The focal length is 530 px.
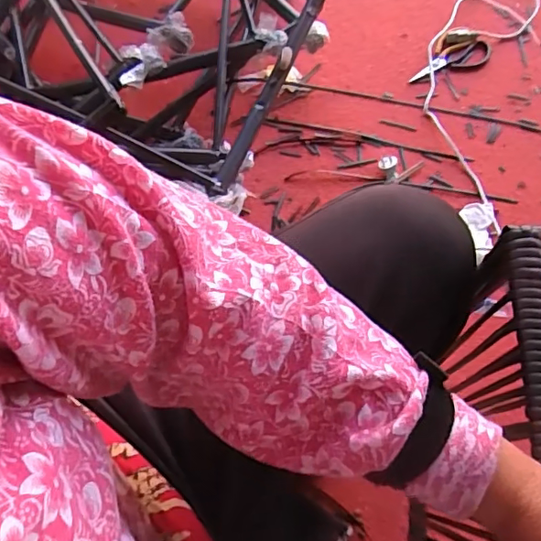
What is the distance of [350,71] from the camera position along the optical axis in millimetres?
1056

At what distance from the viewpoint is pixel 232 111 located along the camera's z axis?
3.340 feet

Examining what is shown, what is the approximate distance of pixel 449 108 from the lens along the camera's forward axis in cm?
103.0

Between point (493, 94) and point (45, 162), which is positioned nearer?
point (45, 162)

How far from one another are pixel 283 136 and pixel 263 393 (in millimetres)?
799

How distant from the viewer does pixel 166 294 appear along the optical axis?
257 millimetres

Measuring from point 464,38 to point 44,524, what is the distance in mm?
1171

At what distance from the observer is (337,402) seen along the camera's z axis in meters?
0.286

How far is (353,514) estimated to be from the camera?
76.3cm

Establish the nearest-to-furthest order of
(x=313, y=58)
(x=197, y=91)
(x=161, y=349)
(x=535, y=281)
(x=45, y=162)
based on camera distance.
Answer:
(x=45, y=162) → (x=161, y=349) → (x=535, y=281) → (x=197, y=91) → (x=313, y=58)

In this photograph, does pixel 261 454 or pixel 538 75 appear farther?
pixel 538 75

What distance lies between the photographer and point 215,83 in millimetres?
961

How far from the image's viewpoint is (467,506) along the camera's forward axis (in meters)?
0.286

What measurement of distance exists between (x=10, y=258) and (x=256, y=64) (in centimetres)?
88.7

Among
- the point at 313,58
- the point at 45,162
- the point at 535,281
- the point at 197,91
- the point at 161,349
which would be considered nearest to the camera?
the point at 45,162

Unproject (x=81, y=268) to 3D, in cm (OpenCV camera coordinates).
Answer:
(-7.5, -0.1, 21.5)

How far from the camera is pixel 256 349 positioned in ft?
0.879

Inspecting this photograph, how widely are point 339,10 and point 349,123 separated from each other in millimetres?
282

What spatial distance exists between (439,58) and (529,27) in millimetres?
232

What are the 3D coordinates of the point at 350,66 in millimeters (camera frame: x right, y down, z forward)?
(163, -416, 1068)

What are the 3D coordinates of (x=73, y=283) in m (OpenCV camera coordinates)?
(-0.078, 0.005, 0.213)

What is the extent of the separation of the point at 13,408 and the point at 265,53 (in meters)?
0.879

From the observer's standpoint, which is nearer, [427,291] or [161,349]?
[161,349]
